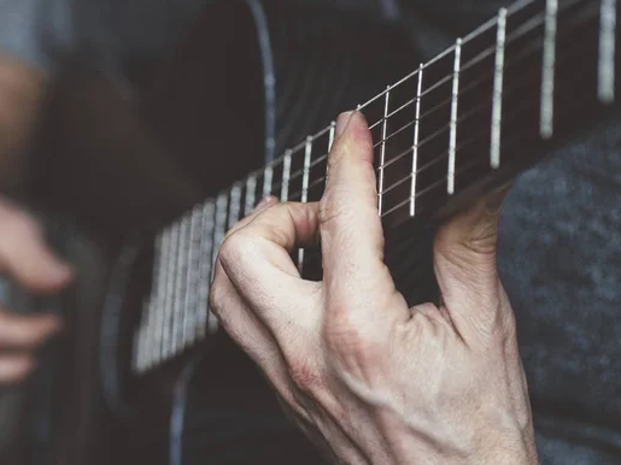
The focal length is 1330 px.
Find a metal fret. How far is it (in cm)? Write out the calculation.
Location: (498, 89)
Endpoints: (494, 168), (502, 9)
Span in the image = sqrt((502 - 494)^2 + (168 - 9)^2) = 159 px
Physical span: about 4.6 cm
Depth = focal length * physical span / span in the image = 1330 * 4.6 / 159 = 38.5 cm
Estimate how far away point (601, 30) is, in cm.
35.7
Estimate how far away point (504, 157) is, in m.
0.383
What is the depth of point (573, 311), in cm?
47.9
